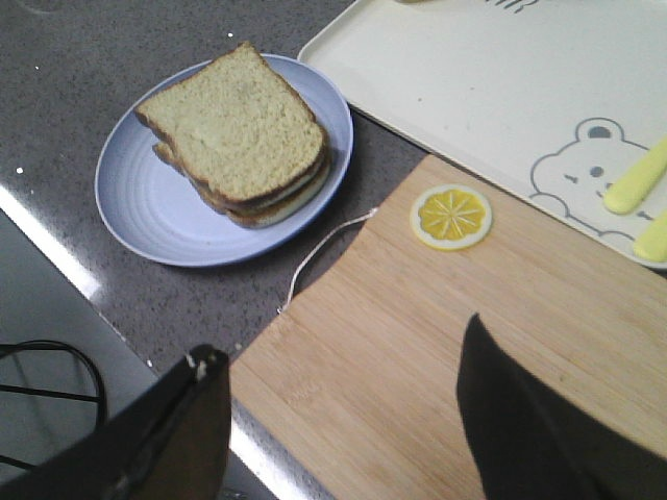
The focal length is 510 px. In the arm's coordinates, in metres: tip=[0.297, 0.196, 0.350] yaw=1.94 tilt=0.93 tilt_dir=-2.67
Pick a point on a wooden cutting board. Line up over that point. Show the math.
Wooden cutting board: at (348, 377)
Spot straight below the gripper: (399, 493)
Error right in the image ≈ -0.026 m
Error up in the image ≈ 0.068 m
Image right, in the arm's axes = (cos(yaw), sin(yaw)) = (cos(1.94), sin(1.94)) = (-0.361, 0.933)
Image up, in the arm's axes = (-sin(yaw), cos(yaw)) = (-0.933, -0.361)
Move = error right · image right + error up · image up = -0.026 · (-0.361, 0.933) + 0.068 · (-0.933, -0.361) = (-0.054, -0.049) m
Goal = tip + move = (0.297, 0.196) + (-0.054, -0.049) = (0.243, 0.147) m
Length of the move = √((-0.054)² + (-0.049)²) = 0.073 m
Lined up before moving (within 0.02 m)? 0.073 ≥ 0.02, so no
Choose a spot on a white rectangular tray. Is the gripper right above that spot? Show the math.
White rectangular tray: at (540, 94)
Spot straight below the gripper: (399, 493)
Error right in the image ≈ 0.144 m
Error up in the image ≈ 0.300 m
Image right, in the arm's axes = (cos(yaw), sin(yaw)) = (cos(1.94), sin(1.94)) = (-0.361, 0.933)
Image up, in the arm's axes = (-sin(yaw), cos(yaw)) = (-0.933, -0.361)
Move = error right · image right + error up · image up = 0.144 · (-0.361, 0.933) + 0.300 · (-0.933, -0.361) = (-0.332, 0.026) m
Goal = tip + move = (0.297, 0.196) + (-0.332, 0.026) = (-0.035, 0.222) m
Length of the move = √((-0.332)² + 0.026²) = 0.333 m
Lined up (within 0.02 m)? 0.333 ≥ 0.02, so no
